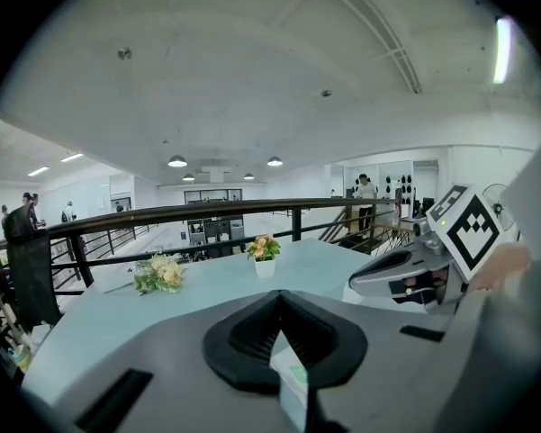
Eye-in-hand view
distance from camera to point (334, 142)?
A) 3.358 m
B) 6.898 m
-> A) 3.358 m
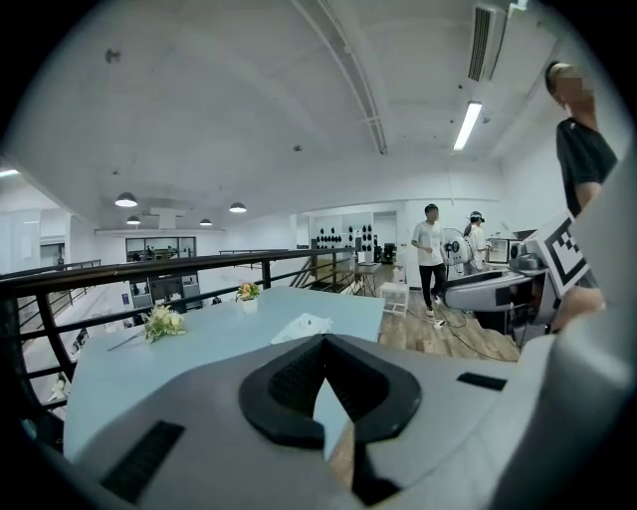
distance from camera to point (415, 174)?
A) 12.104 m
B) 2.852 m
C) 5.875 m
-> B) 2.852 m
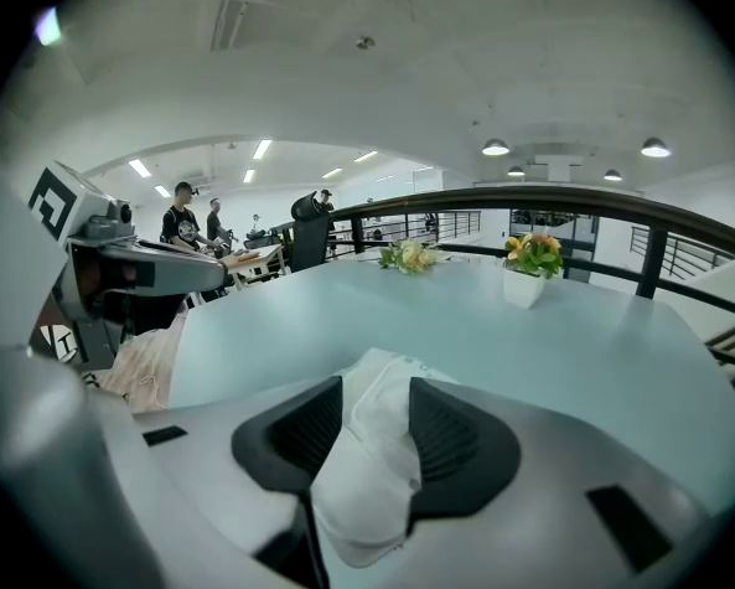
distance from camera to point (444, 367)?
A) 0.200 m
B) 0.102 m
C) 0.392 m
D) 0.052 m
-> A) 0.200 m
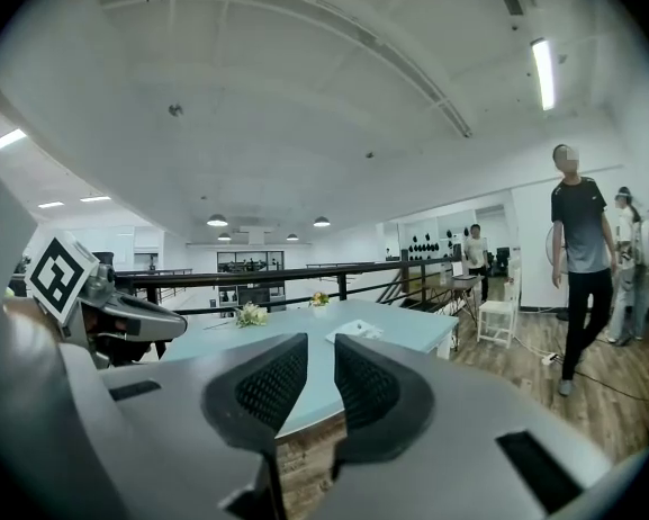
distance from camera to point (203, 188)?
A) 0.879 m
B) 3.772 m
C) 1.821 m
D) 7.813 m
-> B) 3.772 m
